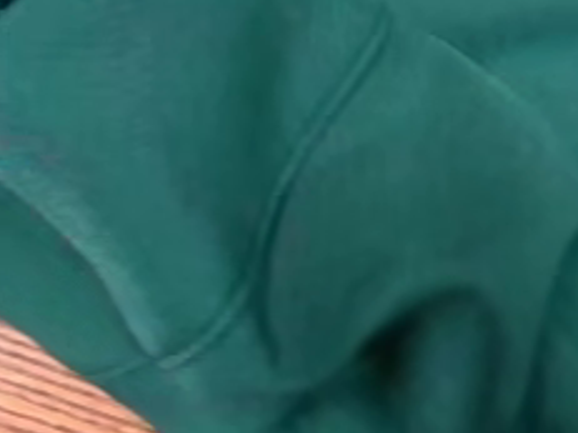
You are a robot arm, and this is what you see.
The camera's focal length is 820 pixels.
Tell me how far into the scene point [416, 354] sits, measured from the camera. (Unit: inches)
6 in
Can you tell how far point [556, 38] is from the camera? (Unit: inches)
6 in
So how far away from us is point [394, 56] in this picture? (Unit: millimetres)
152 mm
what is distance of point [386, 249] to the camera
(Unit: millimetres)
148 mm
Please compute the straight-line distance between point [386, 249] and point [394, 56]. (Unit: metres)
0.04 m
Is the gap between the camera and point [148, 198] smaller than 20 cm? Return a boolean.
true
